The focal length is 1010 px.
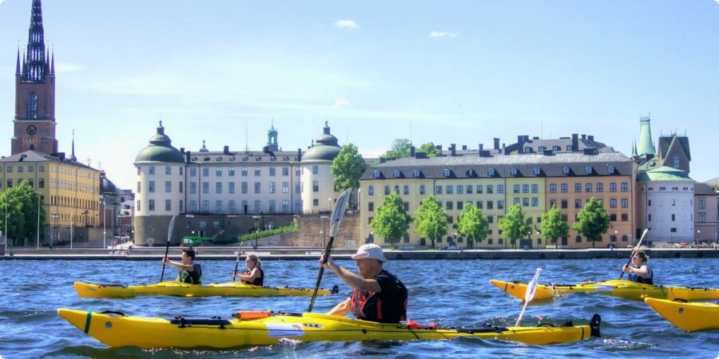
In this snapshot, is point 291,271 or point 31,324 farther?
point 291,271

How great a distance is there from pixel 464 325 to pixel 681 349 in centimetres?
595

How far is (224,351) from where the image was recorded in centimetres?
1695

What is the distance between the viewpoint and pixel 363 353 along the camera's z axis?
16.5m

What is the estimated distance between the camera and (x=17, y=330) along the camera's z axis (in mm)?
21750

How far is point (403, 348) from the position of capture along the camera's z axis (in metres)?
16.8

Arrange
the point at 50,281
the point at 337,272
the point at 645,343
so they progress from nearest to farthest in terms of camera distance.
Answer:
the point at 337,272, the point at 645,343, the point at 50,281

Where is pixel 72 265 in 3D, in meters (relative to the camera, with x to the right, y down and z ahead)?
(-21.10, 6.31, 73.94)

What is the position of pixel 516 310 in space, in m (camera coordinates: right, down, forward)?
(4.27, 3.57, 27.36)

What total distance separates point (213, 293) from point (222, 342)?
13.7 metres

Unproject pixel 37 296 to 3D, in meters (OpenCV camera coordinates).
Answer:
(-10.84, 3.94, 33.84)

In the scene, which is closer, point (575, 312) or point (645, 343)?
point (645, 343)

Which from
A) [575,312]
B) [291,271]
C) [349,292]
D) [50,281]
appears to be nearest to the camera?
[575,312]

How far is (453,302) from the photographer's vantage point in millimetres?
30953

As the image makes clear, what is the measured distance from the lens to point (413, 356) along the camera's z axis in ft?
54.7

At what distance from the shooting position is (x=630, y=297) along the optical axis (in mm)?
28969

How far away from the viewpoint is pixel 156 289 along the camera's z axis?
3056 cm

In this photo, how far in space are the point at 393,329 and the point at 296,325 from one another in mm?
1700

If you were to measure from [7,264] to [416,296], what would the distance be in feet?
164

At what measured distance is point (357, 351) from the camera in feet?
54.3

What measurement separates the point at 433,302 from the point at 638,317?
26.0 feet

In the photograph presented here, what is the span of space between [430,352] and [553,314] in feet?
31.0

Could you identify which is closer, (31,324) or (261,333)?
(261,333)
